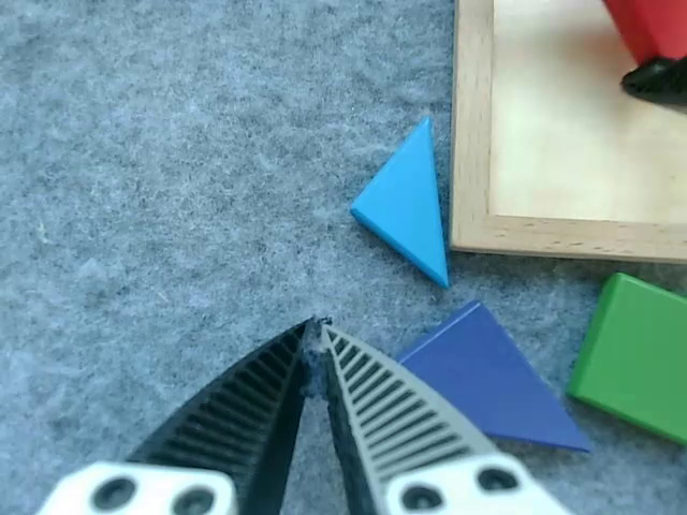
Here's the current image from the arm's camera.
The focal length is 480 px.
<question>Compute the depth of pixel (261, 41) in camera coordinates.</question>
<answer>Maybe 14.5 centimeters.</answer>
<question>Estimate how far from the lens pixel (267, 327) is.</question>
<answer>Roughly 13.5 centimeters.</answer>
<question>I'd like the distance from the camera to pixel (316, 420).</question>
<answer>I'd say 13.0 centimeters.</answer>
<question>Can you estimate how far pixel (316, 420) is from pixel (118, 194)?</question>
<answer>It's about 8.6 centimeters.</answer>
